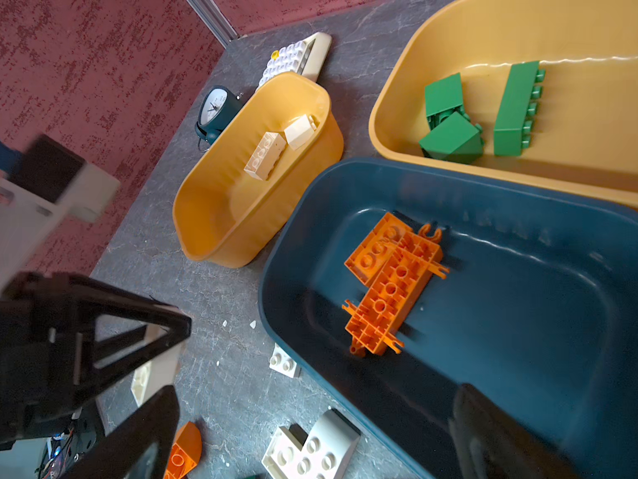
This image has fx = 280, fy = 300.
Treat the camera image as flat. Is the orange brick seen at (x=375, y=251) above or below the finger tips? above
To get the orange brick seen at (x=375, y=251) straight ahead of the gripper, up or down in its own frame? down
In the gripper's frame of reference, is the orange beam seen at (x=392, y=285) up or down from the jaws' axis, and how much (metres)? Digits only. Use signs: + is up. -0.045
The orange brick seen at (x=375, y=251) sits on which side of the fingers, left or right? right
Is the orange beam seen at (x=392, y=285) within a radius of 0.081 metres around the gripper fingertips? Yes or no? no
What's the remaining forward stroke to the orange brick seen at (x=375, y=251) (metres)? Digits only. 0.175
